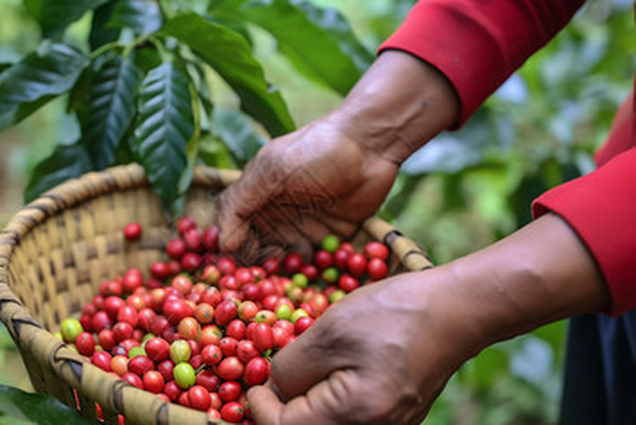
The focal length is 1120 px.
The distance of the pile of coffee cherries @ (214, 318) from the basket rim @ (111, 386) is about 21 cm.
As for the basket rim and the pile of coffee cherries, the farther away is the pile of coffee cherries.
